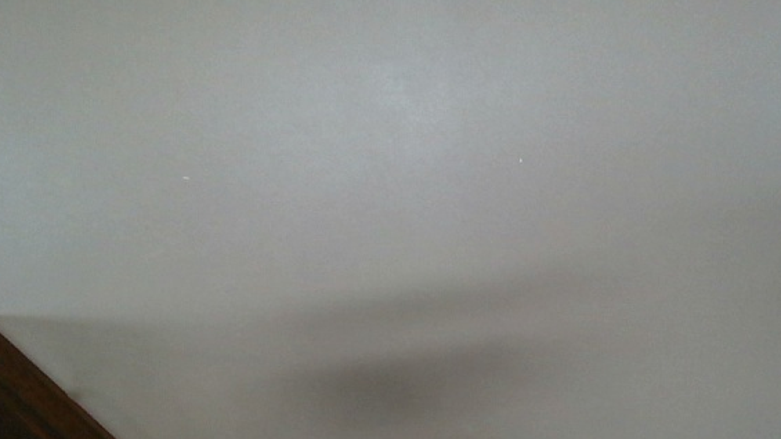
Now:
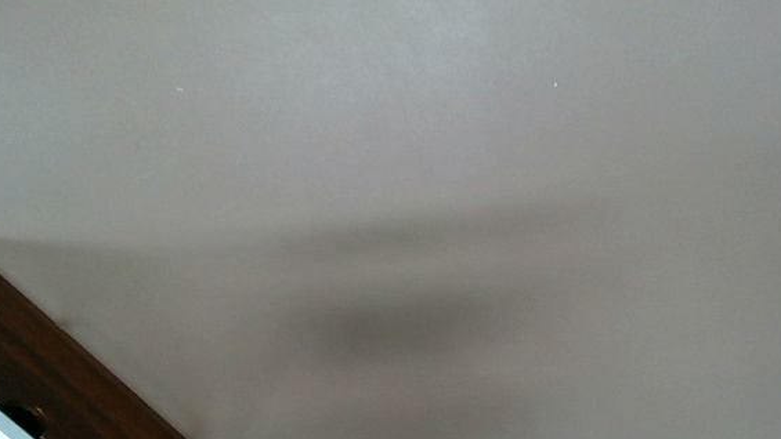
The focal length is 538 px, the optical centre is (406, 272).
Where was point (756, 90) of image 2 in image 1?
[703, 158]
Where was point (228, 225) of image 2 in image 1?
[229, 297]
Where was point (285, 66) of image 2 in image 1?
[279, 154]
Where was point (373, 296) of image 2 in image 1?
[365, 359]
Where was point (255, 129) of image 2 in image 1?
[252, 209]
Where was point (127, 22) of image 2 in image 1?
[141, 123]
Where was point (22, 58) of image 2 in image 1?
[49, 157]
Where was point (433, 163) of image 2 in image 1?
[414, 234]
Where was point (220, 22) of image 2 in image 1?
[221, 119]
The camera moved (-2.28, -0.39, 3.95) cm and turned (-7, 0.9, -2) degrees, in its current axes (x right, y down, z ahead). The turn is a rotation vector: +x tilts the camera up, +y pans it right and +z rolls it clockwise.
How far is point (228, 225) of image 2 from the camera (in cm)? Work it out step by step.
Same point in image 1: (229, 297)
Lens distortion: small
Without the rotation = (229, 297) rotated by (7, -0.9, 2) degrees = (220, 225)
Parallax in x = 220 − 228 = -8 px, too small to triangulate
Estimated depth ≈ 51.7 cm
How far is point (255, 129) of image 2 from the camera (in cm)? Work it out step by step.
Same point in image 1: (252, 209)
Lens distortion: small
Without the rotation = (252, 209) rotated by (7, -0.9, 2) degrees = (243, 135)
Parallax in x = 243 − 255 = -12 px
Pixels from centre = 243 − 406 = -163 px
Depth = (focal length × move right − pixels from centre × move ahead) / parallax = (538 × (-2.28) − (-163) × 3.95) / (-12) = (-1226.64 − (-643.85)) / (-12) = -582.79 / (-12) = 48.6 cm
